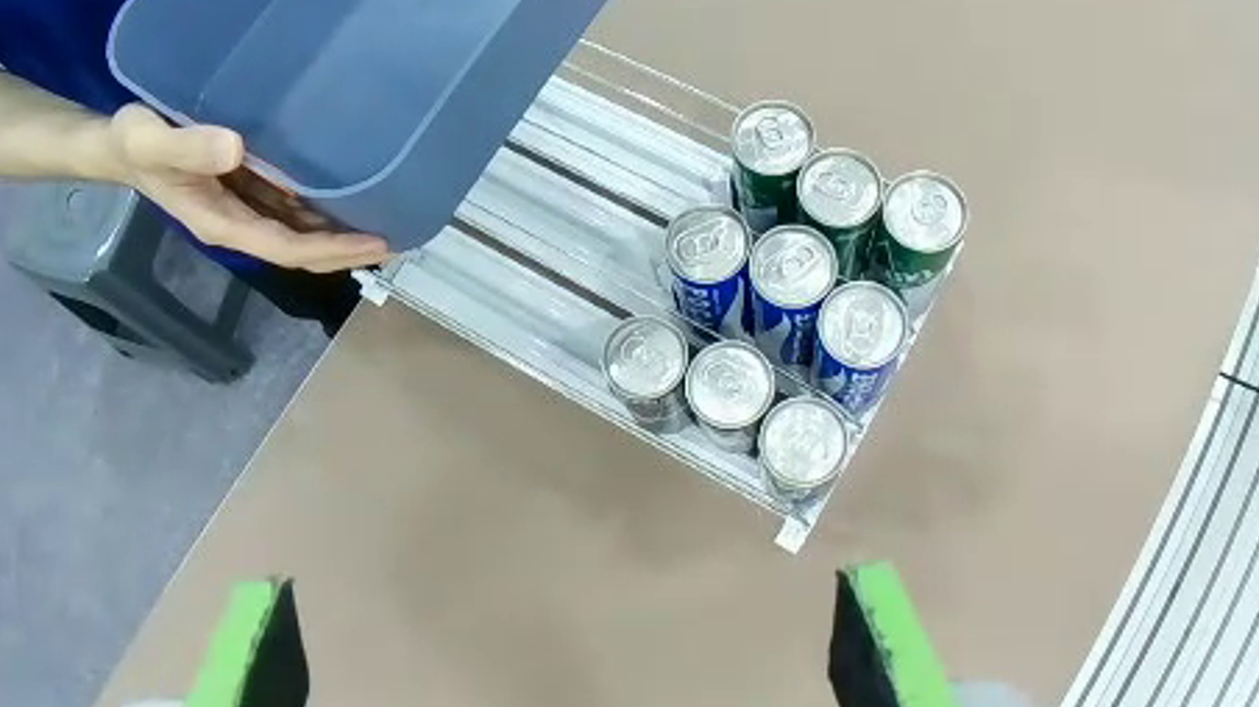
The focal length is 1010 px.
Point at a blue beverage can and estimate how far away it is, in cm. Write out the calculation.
Pixel: (706, 240)
Endpoints: (672, 274), (742, 274)
Size in the image = 742 - 672 = 70 px
Physical size ≈ 4.1 cm
Depth = focal length * physical size / size in the image = 1010 * 4.1 / 70 = 59.2 cm
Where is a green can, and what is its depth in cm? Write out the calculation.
Pixel: (839, 185)
Endpoints: (800, 214), (878, 214)
Size in the image = 878 - 800 = 78 px
Physical size ≈ 4.7 cm
Depth = focal length * physical size / size in the image = 1010 * 4.7 / 78 = 60.9 cm
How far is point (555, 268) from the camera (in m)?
0.746
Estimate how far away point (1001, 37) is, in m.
0.747
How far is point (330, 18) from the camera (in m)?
0.573
